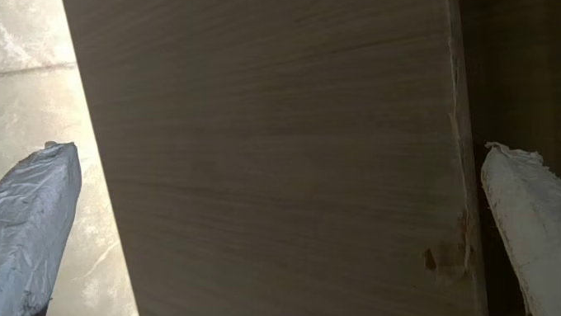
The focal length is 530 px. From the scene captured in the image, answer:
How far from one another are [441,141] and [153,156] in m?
0.16

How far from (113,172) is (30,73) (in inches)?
9.98

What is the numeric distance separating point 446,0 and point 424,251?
0.232 ft

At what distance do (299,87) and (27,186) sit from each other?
0.10 m

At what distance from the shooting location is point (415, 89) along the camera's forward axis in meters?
0.15

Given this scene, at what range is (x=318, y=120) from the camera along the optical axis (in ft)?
0.59

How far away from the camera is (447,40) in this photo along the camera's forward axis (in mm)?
148

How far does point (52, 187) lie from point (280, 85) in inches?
4.01

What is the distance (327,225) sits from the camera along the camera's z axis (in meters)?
0.19

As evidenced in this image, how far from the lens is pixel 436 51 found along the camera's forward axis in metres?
0.15

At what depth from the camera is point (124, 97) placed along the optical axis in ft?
0.90

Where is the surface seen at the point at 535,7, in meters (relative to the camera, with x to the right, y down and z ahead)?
(0.061, -0.036, 0.135)

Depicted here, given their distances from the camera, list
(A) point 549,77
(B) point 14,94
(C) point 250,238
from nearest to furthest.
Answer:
(A) point 549,77
(C) point 250,238
(B) point 14,94

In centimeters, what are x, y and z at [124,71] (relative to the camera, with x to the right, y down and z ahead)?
(-8.0, -4.4, 26.8)

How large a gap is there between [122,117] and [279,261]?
128 millimetres

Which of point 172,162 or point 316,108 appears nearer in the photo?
point 316,108

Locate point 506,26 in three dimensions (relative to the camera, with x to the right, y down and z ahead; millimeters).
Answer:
(57, -33, 141)

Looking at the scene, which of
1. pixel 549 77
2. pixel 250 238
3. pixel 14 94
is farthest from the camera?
pixel 14 94

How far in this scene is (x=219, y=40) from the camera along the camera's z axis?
0.20 m

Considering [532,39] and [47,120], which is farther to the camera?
[47,120]

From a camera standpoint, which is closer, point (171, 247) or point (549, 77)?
point (549, 77)

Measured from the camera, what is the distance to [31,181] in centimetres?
10.0

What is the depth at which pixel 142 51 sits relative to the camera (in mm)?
249
